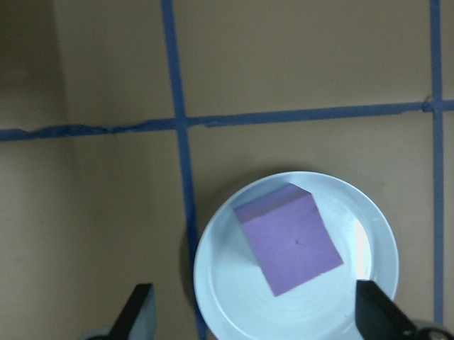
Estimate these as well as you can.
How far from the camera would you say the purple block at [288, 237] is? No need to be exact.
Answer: 26 cm
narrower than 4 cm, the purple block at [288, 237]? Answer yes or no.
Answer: no
